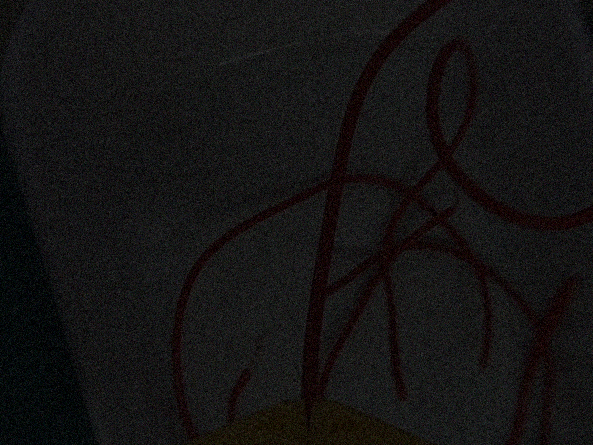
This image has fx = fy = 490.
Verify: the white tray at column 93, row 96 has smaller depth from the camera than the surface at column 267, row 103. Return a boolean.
true

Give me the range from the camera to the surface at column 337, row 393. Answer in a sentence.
The surface at column 337, row 393 has a depth from the camera of 18.5cm.

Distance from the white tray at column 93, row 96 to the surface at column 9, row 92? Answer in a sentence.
Measured in 3D, the distance from the surface at column 9, row 92 to the white tray at column 93, row 96 is 3.5cm.

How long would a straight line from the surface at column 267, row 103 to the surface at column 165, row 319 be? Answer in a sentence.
A string stretched from the surface at column 267, row 103 to the surface at column 165, row 319 would measure 9.2cm.

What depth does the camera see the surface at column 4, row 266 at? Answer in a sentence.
The camera is separated from the surface at column 4, row 266 by 17.8cm.

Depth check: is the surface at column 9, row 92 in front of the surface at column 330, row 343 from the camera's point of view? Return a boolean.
true

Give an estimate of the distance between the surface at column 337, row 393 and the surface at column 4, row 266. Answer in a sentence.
The distance of the surface at column 337, row 393 from the surface at column 4, row 266 is about 13.3cm.

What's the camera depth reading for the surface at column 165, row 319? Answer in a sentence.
The surface at column 165, row 319 is at a depth of 17.9cm.

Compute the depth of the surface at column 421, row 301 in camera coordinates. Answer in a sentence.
The distance between the camera and the surface at column 421, row 301 comes out to 19.1cm.

